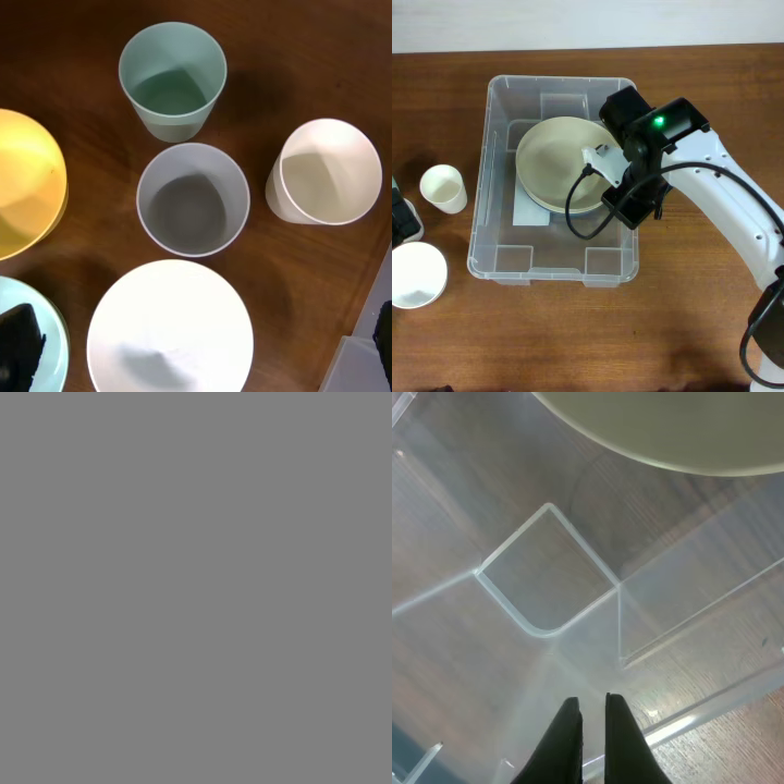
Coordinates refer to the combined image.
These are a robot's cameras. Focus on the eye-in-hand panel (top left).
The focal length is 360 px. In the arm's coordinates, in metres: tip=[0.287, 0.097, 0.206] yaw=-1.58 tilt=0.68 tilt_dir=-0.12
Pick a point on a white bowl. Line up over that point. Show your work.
White bowl: at (170, 331)
Where the gripper would land: (190, 291)
Gap right in the image ≈ -0.015 m
Gap up in the image ≈ -0.033 m
Image right, in the arm's axes = (cos(yaw), sin(yaw)) = (cos(-1.58), sin(-1.58)) = (-0.009, -1.000)
Image up, in the arm's axes = (-sin(yaw), cos(yaw)) = (1.000, -0.009)
Move = gap right × image right + gap up × image up = -0.015 × (-0.009, -1.000) + (-0.033) × (1.000, -0.009) = (-0.033, 0.015) m
Target = tip + move = (0.287, 0.097) + (-0.033, 0.015) = (0.254, 0.112) m
Distance to move = √((-0.033)² + 0.015²) = 0.036 m
Already lined up (within 0.02 m)? 0.036 ≥ 0.02, so no
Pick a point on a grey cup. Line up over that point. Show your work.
Grey cup: at (191, 198)
Where the gripper would land: (190, 291)
Gap right in the image ≈ 0.001 m
Gap up in the image ≈ 0.080 m
Image right, in the arm's axes = (cos(yaw), sin(yaw)) = (cos(-1.58), sin(-1.58)) = (-0.009, -1.000)
Image up, in the arm's axes = (-sin(yaw), cos(yaw)) = (1.000, -0.009)
Move = gap right × image right + gap up × image up = 0.001 × (-0.009, -1.000) + 0.080 × (1.000, -0.009) = (0.080, -0.002) m
Target = tip + move = (0.287, 0.097) + (0.080, -0.002) = (0.367, 0.095) m
Distance to move = √(0.080² + (-0.002)²) = 0.080 m
Already lined up (within 0.02 m)? 0.080 ≥ 0.02, so no
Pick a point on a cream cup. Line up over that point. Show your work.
Cream cup: at (326, 172)
Where the gripper would land: (190, 291)
Gap right in the image ≈ 0.120 m
Gap up in the image ≈ 0.104 m
Image right, in the arm's axes = (cos(yaw), sin(yaw)) = (cos(-1.58), sin(-1.58)) = (-0.009, -1.000)
Image up, in the arm's axes = (-sin(yaw), cos(yaw)) = (1.000, -0.009)
Move = gap right × image right + gap up × image up = 0.120 × (-0.009, -1.000) + 0.104 × (1.000, -0.009) = (0.103, -0.121) m
Target = tip + move = (0.287, 0.097) + (0.103, -0.121) = (0.390, -0.024) m
Distance to move = √(0.103² + (-0.121)²) = 0.159 m
Already lined up (within 0.02 m)? 0.159 ≥ 0.02, so no
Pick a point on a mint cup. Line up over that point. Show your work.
Mint cup: at (173, 80)
Where the gripper would land: (190, 291)
Gap right in the image ≈ -0.019 m
Gap up in the image ≈ 0.186 m
Image right, in the arm's axes = (cos(yaw), sin(yaw)) = (cos(-1.58), sin(-1.58)) = (-0.009, -1.000)
Image up, in the arm's axes = (-sin(yaw), cos(yaw)) = (1.000, -0.009)
Move = gap right × image right + gap up × image up = -0.019 × (-0.009, -1.000) + 0.186 × (1.000, -0.009) = (0.186, 0.017) m
Target = tip + move = (0.287, 0.097) + (0.186, 0.017) = (0.473, 0.114) m
Distance to move = √(0.186² + 0.017²) = 0.187 m
Already lined up (within 0.02 m)? 0.187 ≥ 0.02, so no
